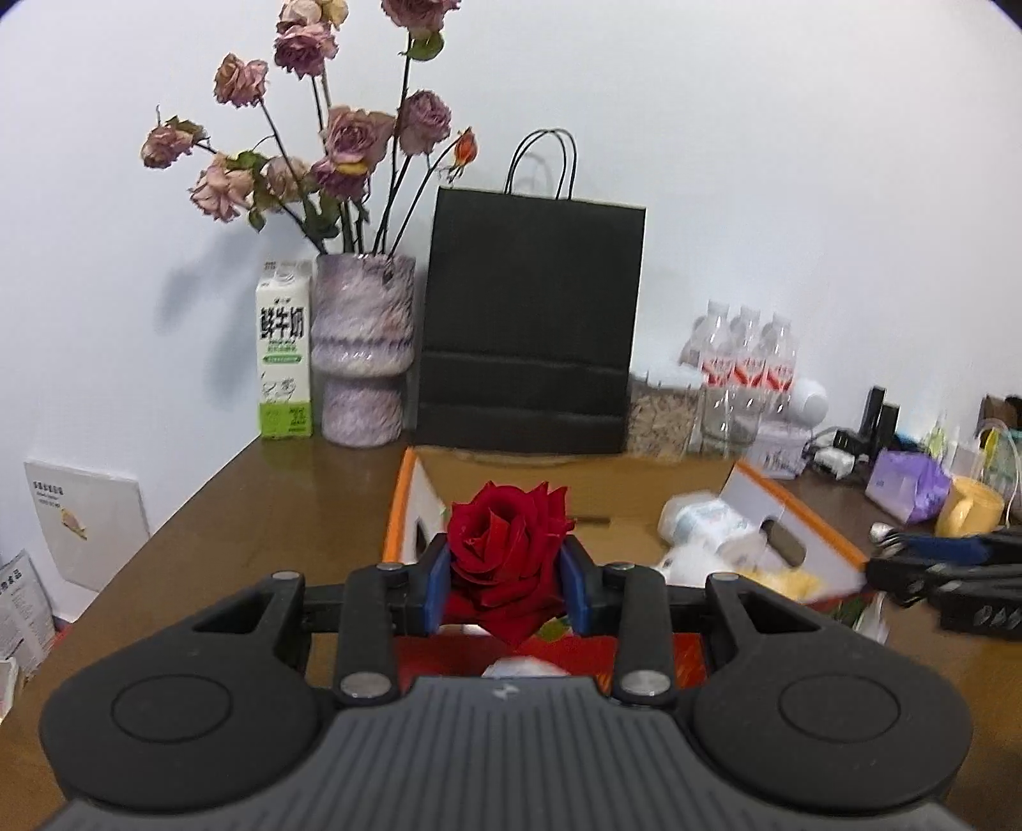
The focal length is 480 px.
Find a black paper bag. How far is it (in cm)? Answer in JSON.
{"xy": [529, 319], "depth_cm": 55.3}
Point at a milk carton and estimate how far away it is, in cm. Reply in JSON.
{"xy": [284, 357], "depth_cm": 56.2}
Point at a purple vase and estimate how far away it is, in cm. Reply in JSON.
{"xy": [363, 357], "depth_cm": 54.1}
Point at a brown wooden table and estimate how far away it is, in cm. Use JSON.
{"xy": [268, 511], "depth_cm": 41.5}
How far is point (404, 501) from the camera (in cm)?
31.8
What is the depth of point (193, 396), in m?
0.669
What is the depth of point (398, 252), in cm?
61.9
